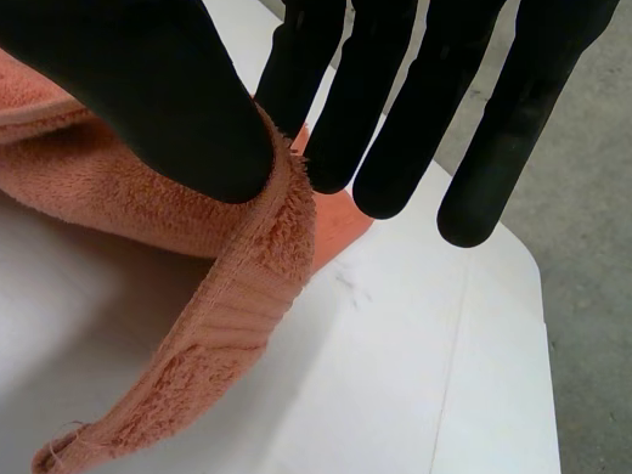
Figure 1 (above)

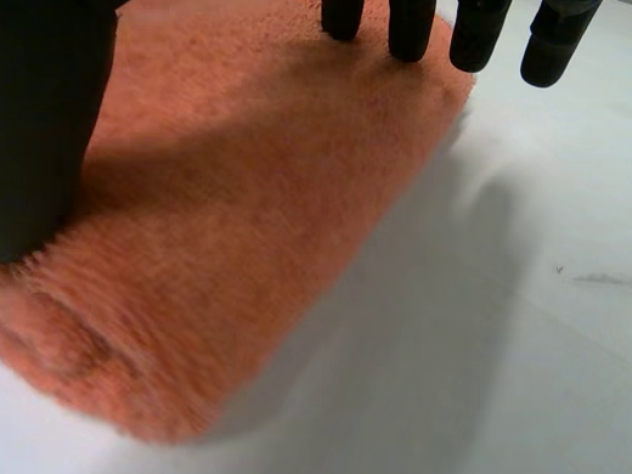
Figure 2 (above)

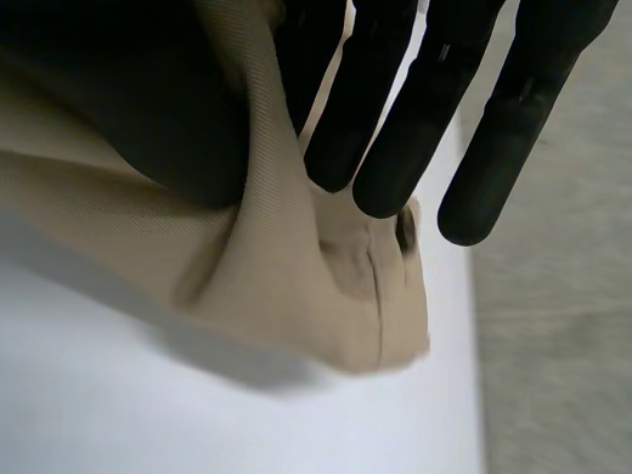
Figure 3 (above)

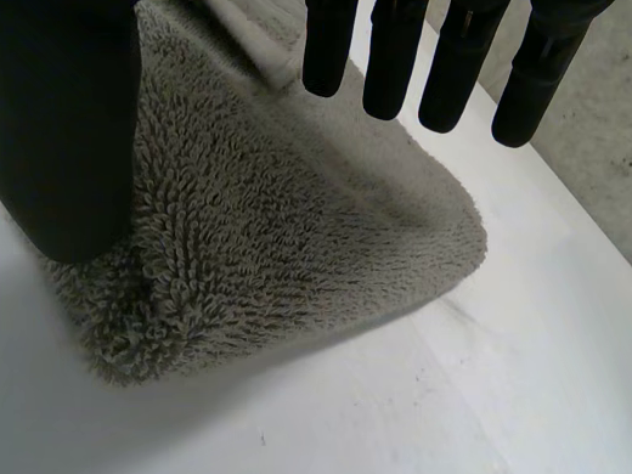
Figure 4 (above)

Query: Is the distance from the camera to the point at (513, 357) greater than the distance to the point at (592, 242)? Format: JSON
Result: {"result": false}
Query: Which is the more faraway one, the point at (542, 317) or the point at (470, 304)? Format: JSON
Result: {"result": "point at (542, 317)"}
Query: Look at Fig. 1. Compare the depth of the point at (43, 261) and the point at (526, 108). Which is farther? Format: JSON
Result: {"result": "point at (43, 261)"}
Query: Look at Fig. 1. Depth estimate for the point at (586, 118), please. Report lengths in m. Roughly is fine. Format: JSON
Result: {"result_m": 0.61}
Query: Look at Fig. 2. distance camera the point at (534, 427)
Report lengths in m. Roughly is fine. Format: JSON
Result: {"result_m": 0.12}
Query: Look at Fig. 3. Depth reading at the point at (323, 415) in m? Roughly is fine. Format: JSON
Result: {"result_m": 0.23}
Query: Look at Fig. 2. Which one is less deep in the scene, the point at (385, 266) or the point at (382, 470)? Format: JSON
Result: {"result": "point at (382, 470)"}
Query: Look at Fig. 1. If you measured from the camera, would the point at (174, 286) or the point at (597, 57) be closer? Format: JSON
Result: {"result": "point at (174, 286)"}
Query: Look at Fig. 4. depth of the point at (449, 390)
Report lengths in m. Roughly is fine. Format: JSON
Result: {"result_m": 0.20}
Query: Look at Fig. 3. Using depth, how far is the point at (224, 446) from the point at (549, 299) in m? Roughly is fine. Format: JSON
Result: {"result_m": 0.43}
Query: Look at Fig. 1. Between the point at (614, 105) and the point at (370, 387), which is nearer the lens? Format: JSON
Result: {"result": "point at (370, 387)"}
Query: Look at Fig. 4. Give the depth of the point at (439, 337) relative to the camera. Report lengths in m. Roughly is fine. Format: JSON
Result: {"result_m": 0.22}
